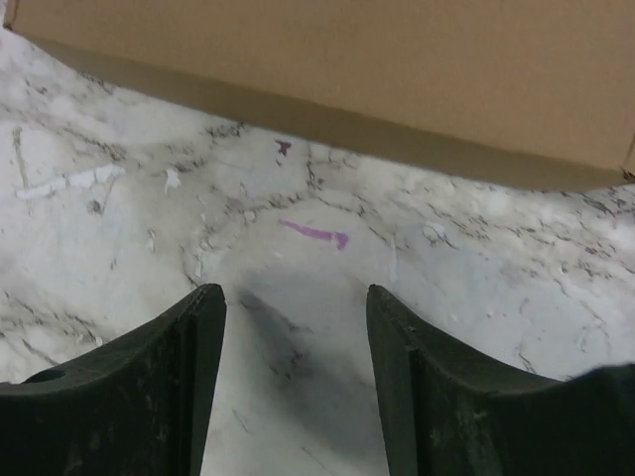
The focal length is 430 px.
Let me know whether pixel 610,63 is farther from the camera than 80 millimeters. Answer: Yes
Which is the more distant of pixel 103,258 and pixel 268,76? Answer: Pixel 103,258
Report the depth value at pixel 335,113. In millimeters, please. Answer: 123 millimeters
